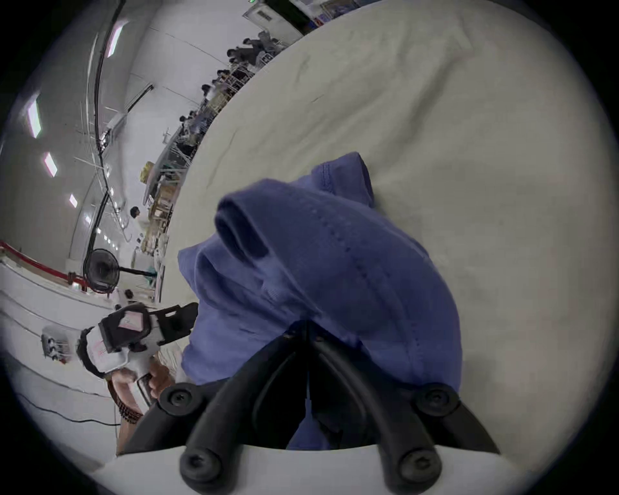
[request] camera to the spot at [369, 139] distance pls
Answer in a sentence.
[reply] The camera is 12.4 centimetres from the spot at [369, 139].
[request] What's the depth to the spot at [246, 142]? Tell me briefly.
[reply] Roughly 30.5 centimetres.
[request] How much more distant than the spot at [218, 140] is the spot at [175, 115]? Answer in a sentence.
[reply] The spot at [175, 115] sits 496.4 centimetres further back.
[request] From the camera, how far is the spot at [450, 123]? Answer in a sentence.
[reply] The camera is 8.5 centimetres from the spot at [450, 123].
